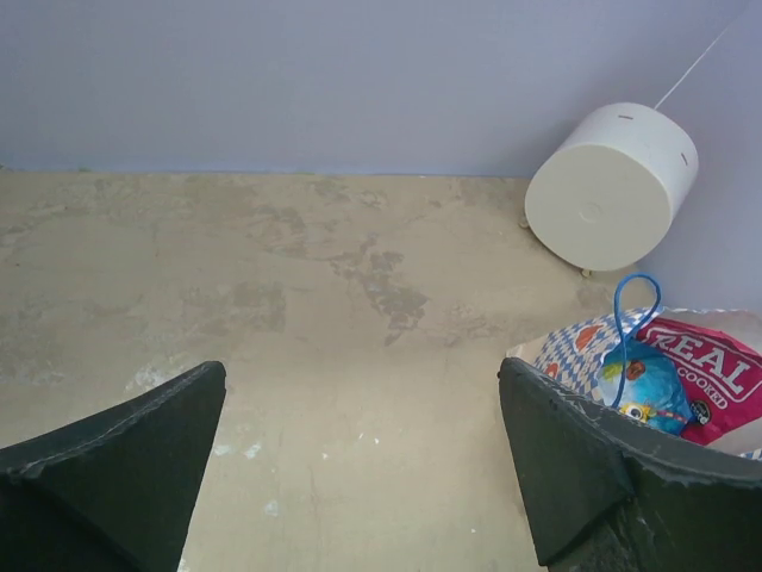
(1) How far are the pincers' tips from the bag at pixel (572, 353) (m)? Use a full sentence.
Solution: The gap between the jaw tips and the bag at pixel (572, 353) is about 0.436 meters.
